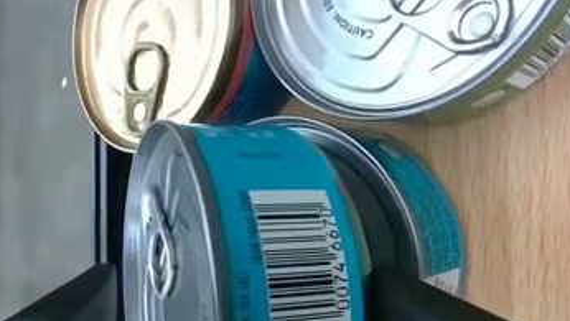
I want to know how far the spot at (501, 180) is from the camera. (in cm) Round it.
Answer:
The depth is 15 cm.
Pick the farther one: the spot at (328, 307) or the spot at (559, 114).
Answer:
the spot at (559, 114)
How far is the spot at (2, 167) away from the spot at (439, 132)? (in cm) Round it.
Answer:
Straight line: 239 cm.
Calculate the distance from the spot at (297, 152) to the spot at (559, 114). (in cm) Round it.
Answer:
About 7 cm apart.
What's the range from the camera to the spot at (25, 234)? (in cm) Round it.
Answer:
The depth is 207 cm.
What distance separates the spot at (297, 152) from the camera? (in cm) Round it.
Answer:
Around 11 cm.
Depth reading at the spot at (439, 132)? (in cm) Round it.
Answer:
Maybe 16 cm.
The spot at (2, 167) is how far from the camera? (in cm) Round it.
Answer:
Maybe 218 cm.
